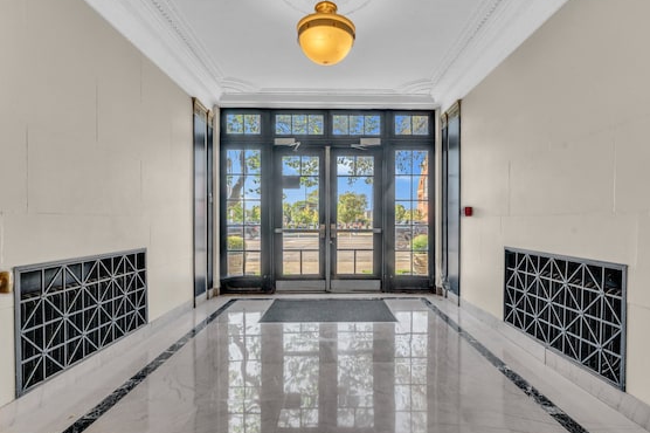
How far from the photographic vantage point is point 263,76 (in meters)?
4.59

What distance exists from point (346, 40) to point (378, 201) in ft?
9.65

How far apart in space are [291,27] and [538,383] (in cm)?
355

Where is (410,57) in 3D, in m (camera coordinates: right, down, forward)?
(0.97, -1.78, 4.04)

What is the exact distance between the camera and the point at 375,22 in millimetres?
3330

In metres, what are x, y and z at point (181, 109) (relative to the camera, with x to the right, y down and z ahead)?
(-1.65, -1.23, 4.23)

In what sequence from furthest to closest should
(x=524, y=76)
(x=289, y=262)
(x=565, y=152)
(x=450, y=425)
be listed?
(x=289, y=262), (x=524, y=76), (x=565, y=152), (x=450, y=425)

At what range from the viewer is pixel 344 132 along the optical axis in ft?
17.7

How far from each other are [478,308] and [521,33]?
2.72 m

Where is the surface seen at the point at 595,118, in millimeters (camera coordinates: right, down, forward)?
(1723, -621, 2249)

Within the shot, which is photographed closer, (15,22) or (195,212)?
(15,22)

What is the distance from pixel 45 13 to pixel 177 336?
267 centimetres

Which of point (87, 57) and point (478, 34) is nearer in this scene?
point (87, 57)

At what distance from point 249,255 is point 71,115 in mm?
3240

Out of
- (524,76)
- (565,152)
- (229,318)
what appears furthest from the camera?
(229,318)

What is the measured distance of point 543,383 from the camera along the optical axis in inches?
95.5

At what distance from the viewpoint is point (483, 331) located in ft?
11.5

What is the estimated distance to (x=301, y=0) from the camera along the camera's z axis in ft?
9.82

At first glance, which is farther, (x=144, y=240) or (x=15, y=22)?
(x=144, y=240)

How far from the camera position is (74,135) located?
8.36 ft

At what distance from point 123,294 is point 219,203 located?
7.95 feet

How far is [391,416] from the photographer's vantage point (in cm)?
206

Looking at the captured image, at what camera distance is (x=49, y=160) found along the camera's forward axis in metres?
2.34
